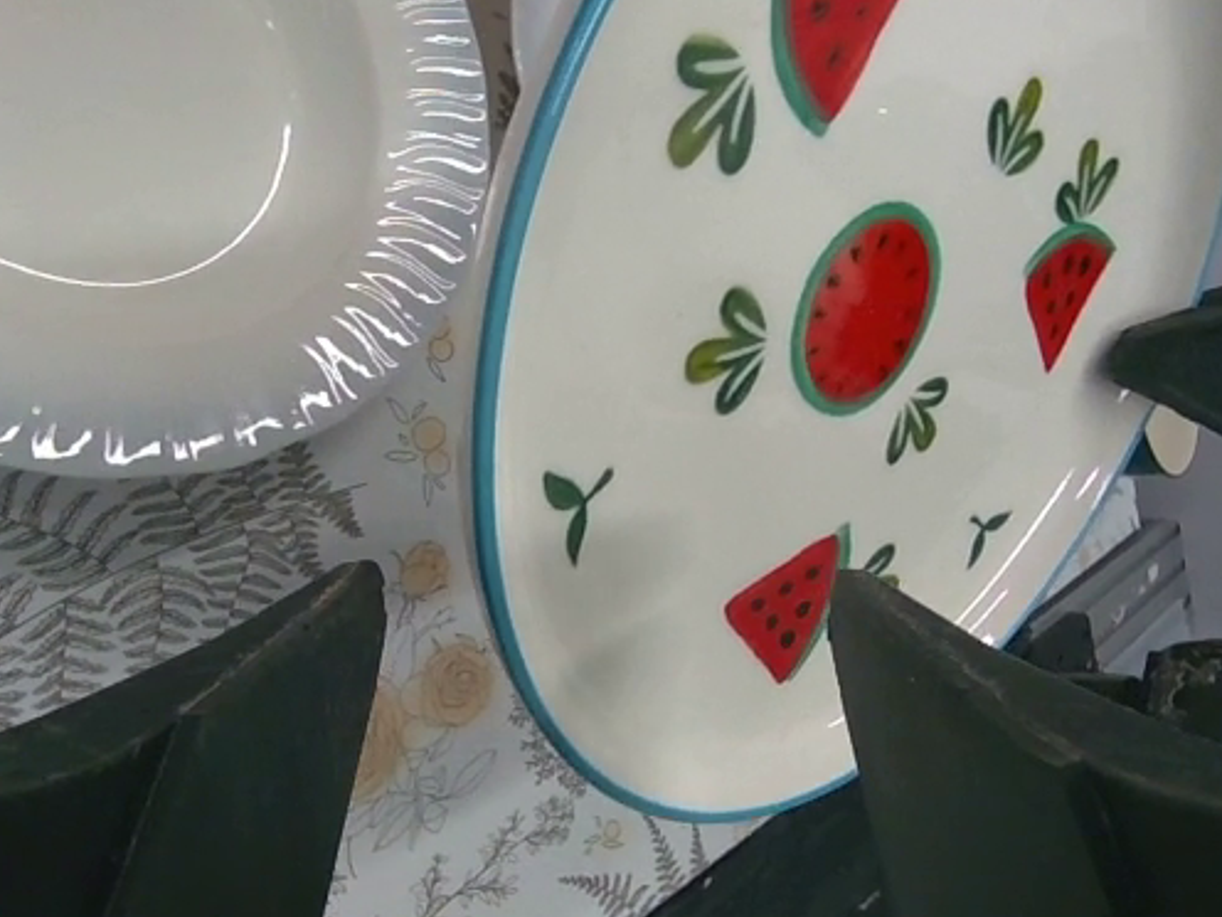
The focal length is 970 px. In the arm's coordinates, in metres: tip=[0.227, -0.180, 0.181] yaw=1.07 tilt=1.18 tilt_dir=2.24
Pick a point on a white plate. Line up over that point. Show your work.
White plate: pixel (166, 114)
Spot straight below the gripper: (592, 587)
Gap right in the picture ≈ -0.026 m
Gap up in the picture ≈ 0.128 m
Picture right, in the arm's axes = (cos(yaw), sin(yaw)) = (cos(1.07), sin(1.07)) = (0.480, 0.877)
Picture up, in the arm's axes = (-sin(yaw), cos(yaw)) = (-0.877, 0.480)
Move = gap right × picture right + gap up × picture up = -0.026 × (0.480, 0.877) + 0.128 × (-0.877, 0.480) = (-0.125, 0.039) m
Goal = tip + move = (0.227, -0.180) + (-0.125, 0.039) = (0.102, -0.141) m
Distance to move = √((-0.125)² + 0.039²) = 0.131 m
Lined up before moving (within 0.02 m)? 0.131 ≥ 0.02, so no
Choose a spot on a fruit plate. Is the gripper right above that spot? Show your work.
Fruit plate: pixel (870, 139)
Spot straight below the gripper: (592, 587)
Gap right in the picture ≈ 0.031 m
Gap up in the picture ≈ 0.074 m
Picture right, in the arm's axes = (cos(yaw), sin(yaw)) = (cos(1.07), sin(1.07)) = (0.480, 0.877)
Picture up, in the arm's axes = (-sin(yaw), cos(yaw)) = (-0.877, 0.480)
Move = gap right × picture right + gap up × picture up = 0.031 × (0.480, 0.877) + 0.074 × (-0.877, 0.480) = (-0.050, 0.063) m
Goal = tip + move = (0.227, -0.180) + (-0.050, 0.063) = (0.177, -0.117) m
Distance to move = √((-0.050)² + 0.063²) = 0.080 m
Lined up (within 0.02 m)? 0.080 ≥ 0.02, so no
